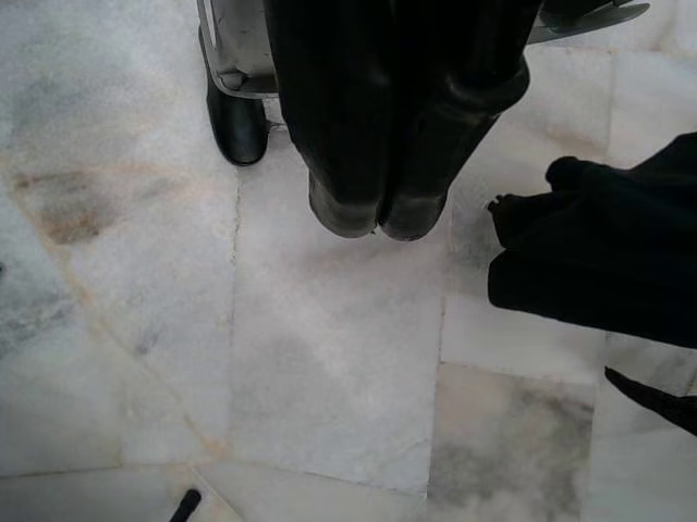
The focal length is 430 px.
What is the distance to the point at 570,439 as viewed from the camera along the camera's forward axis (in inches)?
30.32

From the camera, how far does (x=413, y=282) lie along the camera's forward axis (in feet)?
2.174

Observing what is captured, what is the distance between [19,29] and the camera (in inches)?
20.76

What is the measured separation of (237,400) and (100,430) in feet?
0.602

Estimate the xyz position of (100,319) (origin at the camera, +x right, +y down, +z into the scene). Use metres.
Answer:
(-0.330, 0.065, 0.577)

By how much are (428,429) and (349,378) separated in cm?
16.0

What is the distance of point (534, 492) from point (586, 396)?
0.191 m

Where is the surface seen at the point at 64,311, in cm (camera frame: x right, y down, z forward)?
(-37.2, 5.4, 56.7)

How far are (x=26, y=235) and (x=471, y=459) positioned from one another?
729 millimetres

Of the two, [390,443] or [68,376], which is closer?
[68,376]

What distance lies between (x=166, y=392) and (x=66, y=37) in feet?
1.545

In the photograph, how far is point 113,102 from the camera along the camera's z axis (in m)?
0.555

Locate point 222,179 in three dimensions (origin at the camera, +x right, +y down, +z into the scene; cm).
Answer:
(-17.2, -12.2, 59.0)

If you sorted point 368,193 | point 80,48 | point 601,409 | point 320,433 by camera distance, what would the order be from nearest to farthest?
1. point 368,193
2. point 80,48
3. point 320,433
4. point 601,409

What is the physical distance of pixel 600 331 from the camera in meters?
0.755

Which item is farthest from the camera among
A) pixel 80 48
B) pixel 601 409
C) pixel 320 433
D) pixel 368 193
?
pixel 601 409

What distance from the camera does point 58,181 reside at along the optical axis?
1.816 feet

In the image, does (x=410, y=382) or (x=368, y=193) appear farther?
(x=410, y=382)

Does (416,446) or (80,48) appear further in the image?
(416,446)

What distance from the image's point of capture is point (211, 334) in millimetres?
608

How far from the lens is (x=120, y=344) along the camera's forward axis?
0.585 m

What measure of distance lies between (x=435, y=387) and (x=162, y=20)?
64.3cm

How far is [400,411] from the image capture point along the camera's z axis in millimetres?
682
